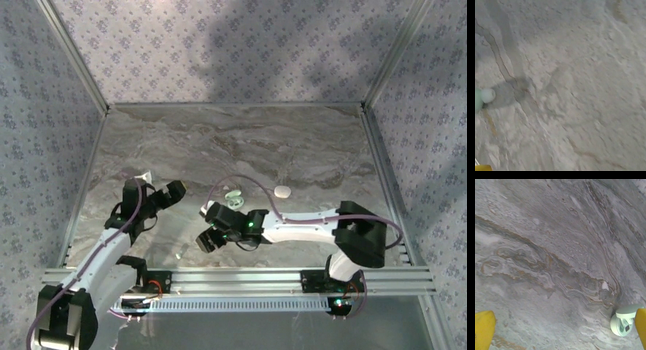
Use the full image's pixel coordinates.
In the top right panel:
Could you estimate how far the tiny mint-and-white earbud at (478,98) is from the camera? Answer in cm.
~19.2 centimeters
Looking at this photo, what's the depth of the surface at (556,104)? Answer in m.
~0.175 meters
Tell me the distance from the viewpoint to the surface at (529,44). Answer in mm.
~191 millimeters
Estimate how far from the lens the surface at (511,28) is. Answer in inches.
~7.9 inches
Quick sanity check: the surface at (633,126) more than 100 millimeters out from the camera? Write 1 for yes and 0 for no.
1
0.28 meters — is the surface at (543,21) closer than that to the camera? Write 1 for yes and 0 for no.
1
